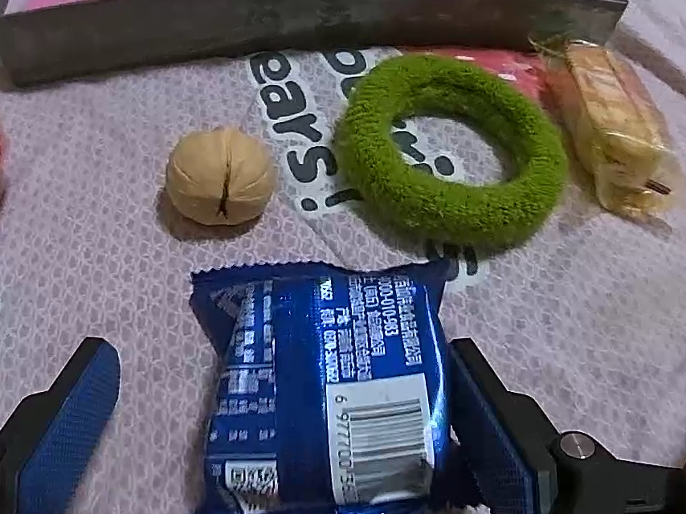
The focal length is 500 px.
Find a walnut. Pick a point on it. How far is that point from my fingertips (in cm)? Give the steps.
Where the fingertips would meet: pixel (281, 340), depth ≈ 13.1 cm
Walnut: pixel (218, 183), depth ≈ 13.7 cm
Forward = object depth − fingertip depth = 13.7 − 13.1 = 0.6 cm
Right of the fingertips ≈ -1.7 cm
Down from the fingertips ≈ -4.3 cm
Total distance = √(forward² + right² + down²) = √(0.6² + (-1.7)² + (-4.3)²) = 4.7 cm
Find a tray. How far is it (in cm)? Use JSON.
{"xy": [292, 30], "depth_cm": 19.6}
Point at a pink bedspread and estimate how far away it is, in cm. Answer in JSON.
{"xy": [97, 177], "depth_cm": 16.3}
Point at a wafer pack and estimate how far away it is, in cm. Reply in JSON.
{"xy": [611, 126], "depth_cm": 14.2}
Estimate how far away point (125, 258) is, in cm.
14.5
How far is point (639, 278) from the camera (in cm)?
13.7
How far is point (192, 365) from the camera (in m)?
0.127
